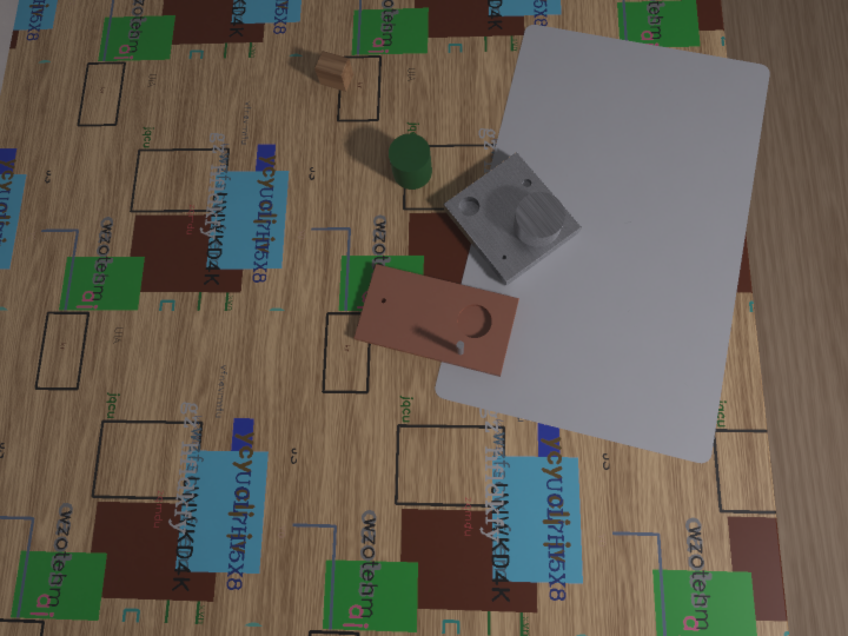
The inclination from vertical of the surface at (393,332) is 90°.
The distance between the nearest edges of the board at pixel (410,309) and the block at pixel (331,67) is 19.5 centimetres.
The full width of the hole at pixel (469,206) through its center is 2.0 centimetres.
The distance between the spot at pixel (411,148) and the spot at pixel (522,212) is 12.1 centimetres.
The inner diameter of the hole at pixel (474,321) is 3.2 centimetres.
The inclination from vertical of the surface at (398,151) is 90°.
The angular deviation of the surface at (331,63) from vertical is 90°.
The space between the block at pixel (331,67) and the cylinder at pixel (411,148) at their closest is 9.6 centimetres.
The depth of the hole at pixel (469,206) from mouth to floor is 1.0 centimetres.
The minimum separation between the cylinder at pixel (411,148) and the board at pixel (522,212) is 3.3 centimetres.
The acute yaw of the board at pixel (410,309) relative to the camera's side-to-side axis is 15°.
